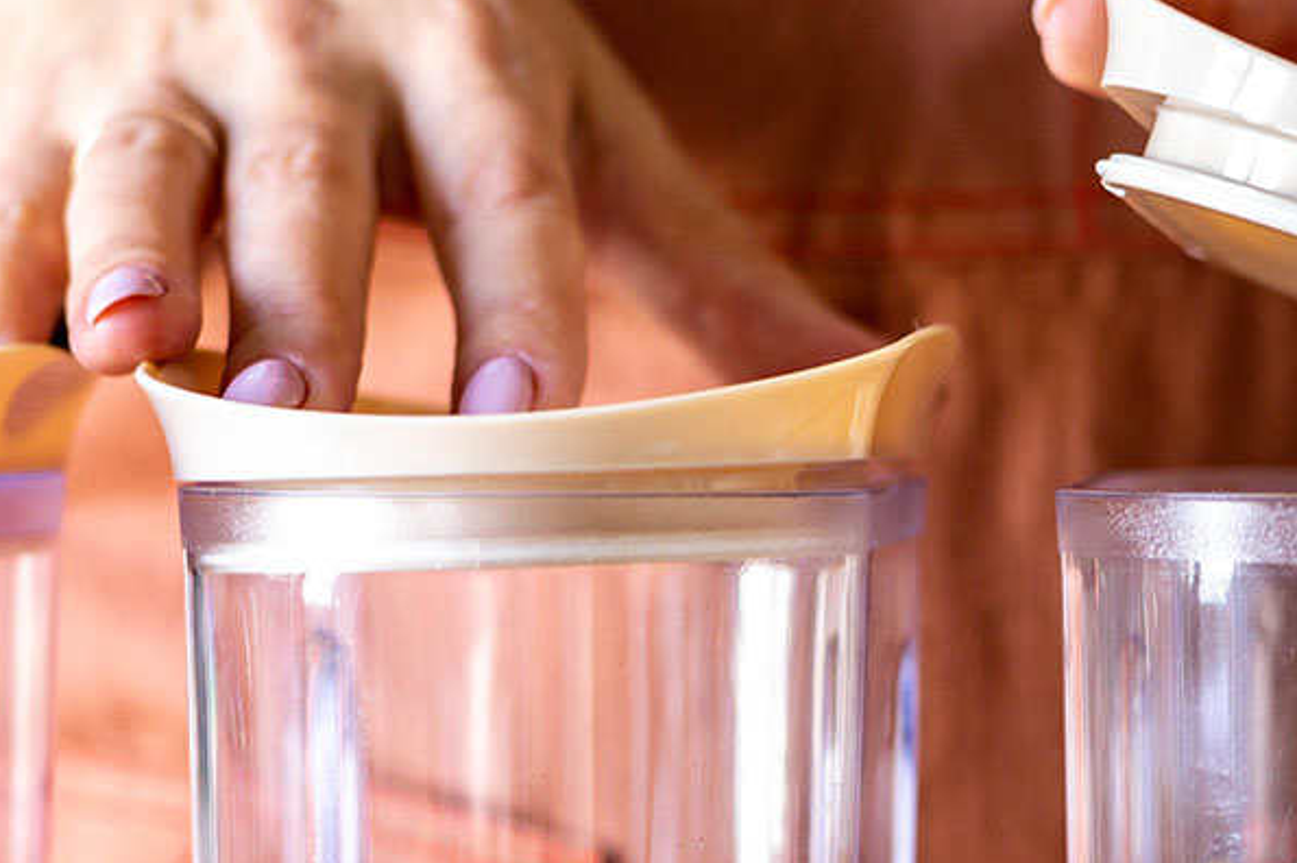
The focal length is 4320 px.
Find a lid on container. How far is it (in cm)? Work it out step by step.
Location: (559, 439)
Edges: (175, 445), (934, 399)
Size in the image = √((934 - 175)² + (445 - 399)²) = 760 px
Physical size ≈ 8.8 cm
Depth = focal length × physical size / size in the image = 4320 × 8.8 / 760 = 50.0 cm
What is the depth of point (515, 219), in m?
0.567
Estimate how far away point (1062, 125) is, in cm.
69.1
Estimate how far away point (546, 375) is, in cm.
54.6
